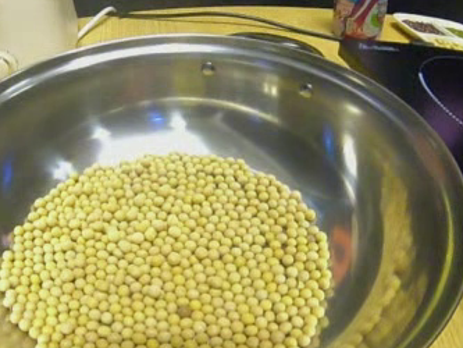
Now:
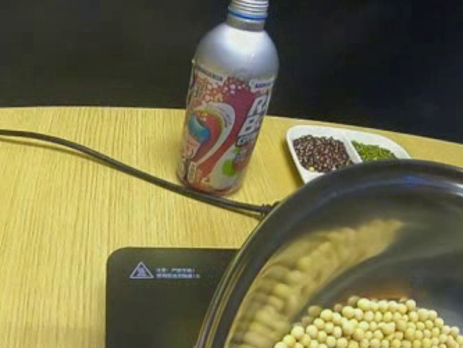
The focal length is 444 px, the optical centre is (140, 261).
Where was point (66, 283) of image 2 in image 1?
hidden
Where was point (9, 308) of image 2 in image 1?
hidden
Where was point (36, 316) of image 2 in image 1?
hidden
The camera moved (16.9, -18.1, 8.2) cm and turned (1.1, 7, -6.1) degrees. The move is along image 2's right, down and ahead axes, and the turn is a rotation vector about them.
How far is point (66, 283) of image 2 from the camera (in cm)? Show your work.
In image 1: hidden, so can't triangulate
Depth by eye ~ 29.0 cm
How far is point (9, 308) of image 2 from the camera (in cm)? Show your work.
In image 1: hidden, so can't triangulate
Depth by eye ~ 27.6 cm
